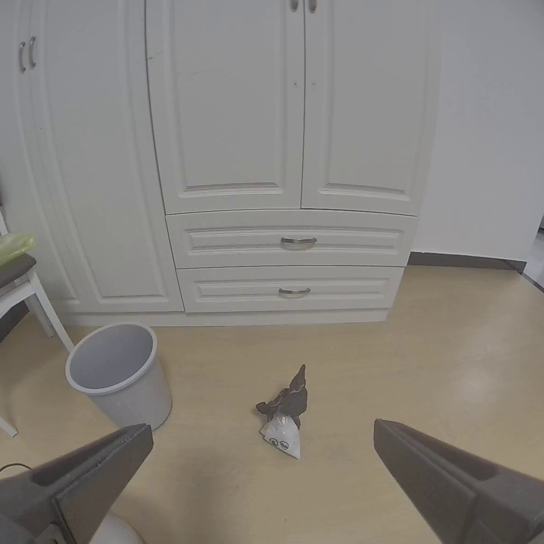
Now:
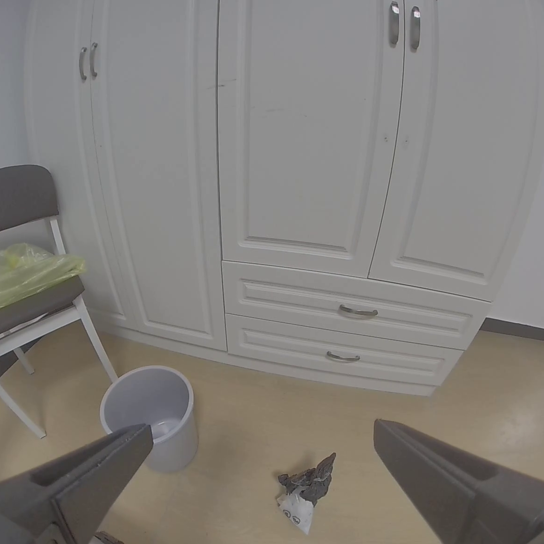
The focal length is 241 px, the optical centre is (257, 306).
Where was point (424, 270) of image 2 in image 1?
[349, 194]
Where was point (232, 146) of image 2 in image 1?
[164, 108]
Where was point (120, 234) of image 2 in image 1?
[65, 211]
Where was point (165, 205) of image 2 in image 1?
[106, 172]
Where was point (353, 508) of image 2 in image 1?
[337, 426]
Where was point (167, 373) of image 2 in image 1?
[128, 328]
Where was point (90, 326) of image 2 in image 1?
[45, 300]
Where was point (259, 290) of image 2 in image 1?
[204, 238]
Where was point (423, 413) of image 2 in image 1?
[382, 335]
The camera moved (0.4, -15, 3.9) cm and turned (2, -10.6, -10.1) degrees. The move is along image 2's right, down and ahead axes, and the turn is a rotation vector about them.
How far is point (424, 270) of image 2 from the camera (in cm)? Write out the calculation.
Match in image 1: (349, 194)
Lens distortion: too large to triangulate
Depth by eye ≈ 53.8 cm
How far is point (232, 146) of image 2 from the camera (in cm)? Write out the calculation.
Match in image 1: (164, 108)
Lens distortion: too large to triangulate
Depth by eye ≈ 49.3 cm
